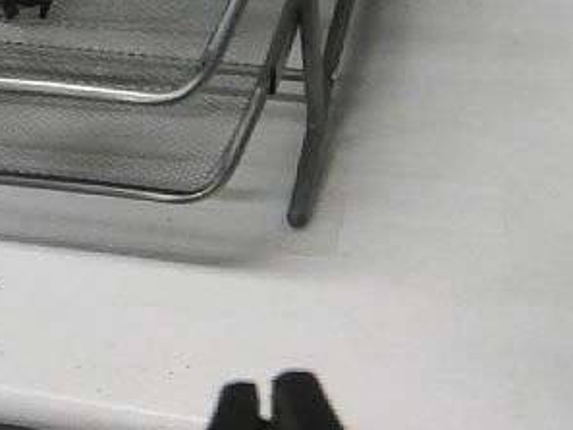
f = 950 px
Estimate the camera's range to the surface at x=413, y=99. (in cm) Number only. 51.0
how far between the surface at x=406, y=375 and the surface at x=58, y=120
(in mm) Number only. 248
